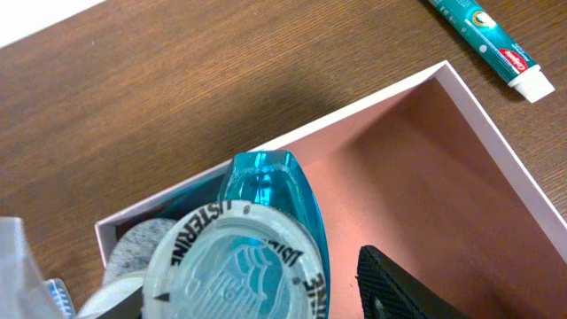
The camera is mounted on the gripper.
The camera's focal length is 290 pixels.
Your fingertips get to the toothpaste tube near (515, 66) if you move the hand 179 millimeters to the right, 41 millimeters up and 159 millimeters forward.
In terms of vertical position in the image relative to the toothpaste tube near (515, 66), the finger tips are further down.
